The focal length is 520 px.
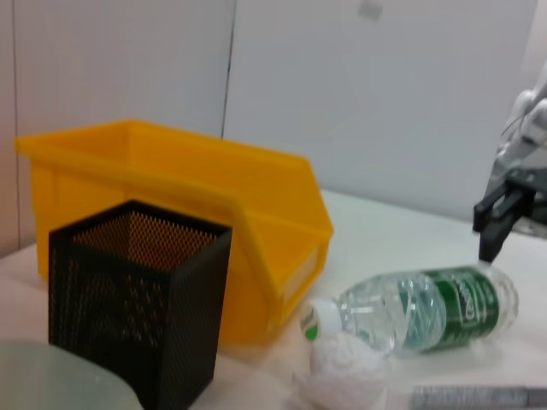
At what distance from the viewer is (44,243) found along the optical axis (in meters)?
0.413

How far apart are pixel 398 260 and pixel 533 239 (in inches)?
9.53

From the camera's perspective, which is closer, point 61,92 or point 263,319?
point 263,319

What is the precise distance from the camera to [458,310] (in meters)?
0.386

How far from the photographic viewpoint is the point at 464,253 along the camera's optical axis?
24.49 inches

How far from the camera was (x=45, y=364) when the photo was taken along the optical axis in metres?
0.268

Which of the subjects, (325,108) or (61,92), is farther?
(325,108)

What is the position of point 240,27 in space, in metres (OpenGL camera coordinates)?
(-0.041, 0.268, -0.781)

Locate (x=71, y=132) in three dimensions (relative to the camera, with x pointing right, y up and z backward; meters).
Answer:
(-0.161, 0.061, -0.430)

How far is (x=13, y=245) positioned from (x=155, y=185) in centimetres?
21.0

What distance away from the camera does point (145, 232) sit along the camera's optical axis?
32.8 cm

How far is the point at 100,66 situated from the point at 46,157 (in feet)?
0.634

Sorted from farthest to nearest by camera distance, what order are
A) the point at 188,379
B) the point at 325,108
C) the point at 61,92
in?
the point at 325,108, the point at 61,92, the point at 188,379

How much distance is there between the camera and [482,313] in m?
0.396

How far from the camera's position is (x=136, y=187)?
357 millimetres

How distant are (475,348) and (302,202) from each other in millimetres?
184

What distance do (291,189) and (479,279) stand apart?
6.62 inches

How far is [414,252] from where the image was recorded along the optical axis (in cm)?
60.6

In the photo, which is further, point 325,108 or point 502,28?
point 325,108

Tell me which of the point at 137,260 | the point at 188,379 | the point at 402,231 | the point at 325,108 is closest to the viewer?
the point at 188,379

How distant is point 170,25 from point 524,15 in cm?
44.7

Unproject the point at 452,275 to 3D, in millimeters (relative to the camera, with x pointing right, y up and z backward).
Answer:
(143, -53, -406)

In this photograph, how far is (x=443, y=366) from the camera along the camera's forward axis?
394mm
